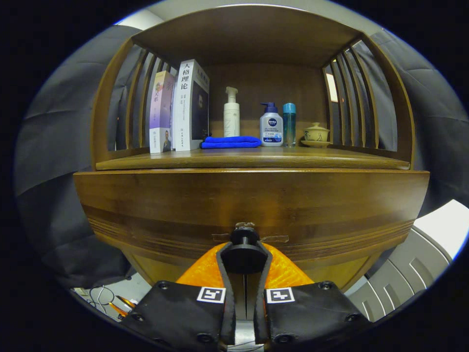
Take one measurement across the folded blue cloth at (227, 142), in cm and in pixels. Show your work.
Physical size: about 13.6 cm
Opposite edges: (201, 143), (261, 141)
Size in the image = sqrt((261 - 201)^2 + (143 - 141)^2) = 60 px
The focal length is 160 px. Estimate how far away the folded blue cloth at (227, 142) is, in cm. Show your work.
Distance = focal length * physical size / size in the image = 160 * 13.6 / 60 = 36.3 cm
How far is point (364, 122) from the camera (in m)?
0.28
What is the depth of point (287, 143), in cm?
41.3
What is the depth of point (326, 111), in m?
0.45
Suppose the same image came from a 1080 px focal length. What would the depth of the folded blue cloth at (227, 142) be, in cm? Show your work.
Distance = focal length * physical size / size in the image = 1080 * 13.6 / 60 = 244.8 cm
